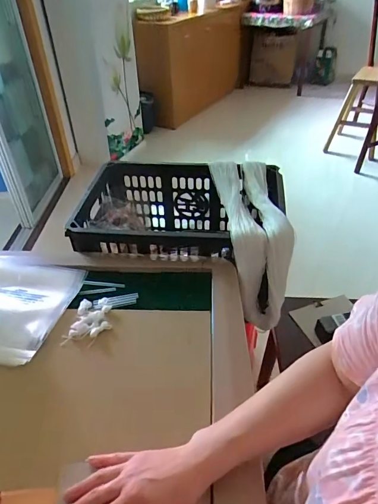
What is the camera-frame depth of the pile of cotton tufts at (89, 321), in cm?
61.2
